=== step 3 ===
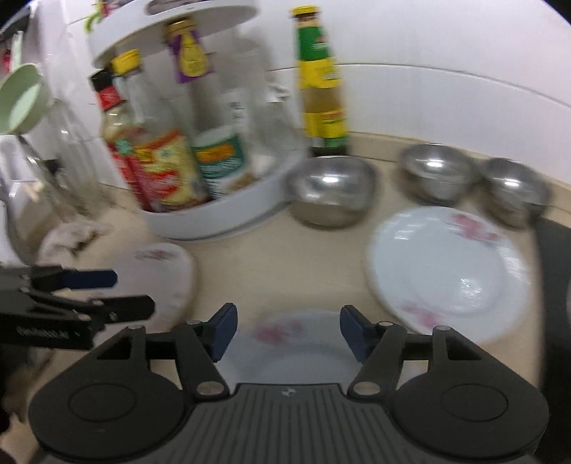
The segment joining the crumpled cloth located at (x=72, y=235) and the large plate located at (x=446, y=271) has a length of 58.8 centimeters.
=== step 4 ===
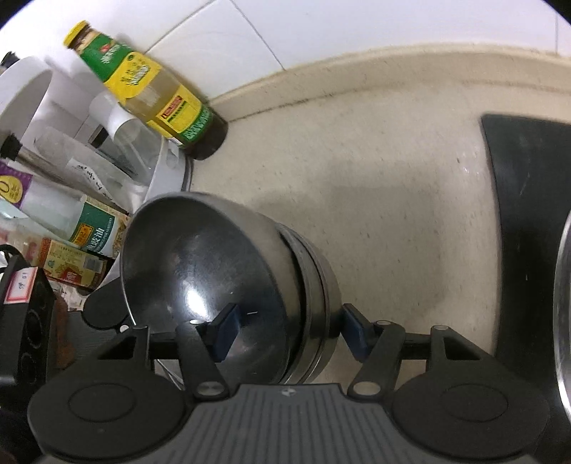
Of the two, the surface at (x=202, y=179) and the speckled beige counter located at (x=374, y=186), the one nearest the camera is the speckled beige counter located at (x=374, y=186).
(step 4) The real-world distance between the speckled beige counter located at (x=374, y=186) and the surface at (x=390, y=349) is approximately 16.1 centimeters.
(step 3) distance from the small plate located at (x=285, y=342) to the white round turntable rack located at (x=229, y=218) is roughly 17.0 centimeters
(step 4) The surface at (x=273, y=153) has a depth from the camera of 28.2 centimeters.
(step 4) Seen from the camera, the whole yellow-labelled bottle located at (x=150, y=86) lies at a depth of 23.3 centimeters.
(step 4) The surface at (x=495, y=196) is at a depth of 15.2 centimeters.
